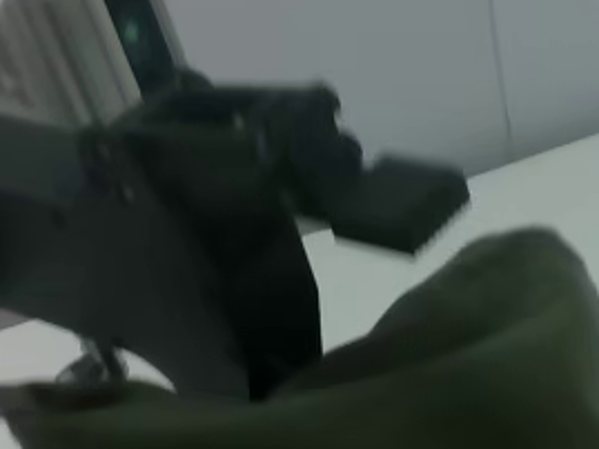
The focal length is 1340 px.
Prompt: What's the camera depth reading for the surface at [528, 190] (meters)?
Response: ~0.977 m

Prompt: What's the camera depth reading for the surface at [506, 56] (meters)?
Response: ~1.091 m

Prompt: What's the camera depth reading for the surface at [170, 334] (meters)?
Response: ~0.376 m

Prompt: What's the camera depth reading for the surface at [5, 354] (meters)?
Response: ~0.838 m

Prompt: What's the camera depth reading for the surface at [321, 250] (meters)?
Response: ~0.938 m

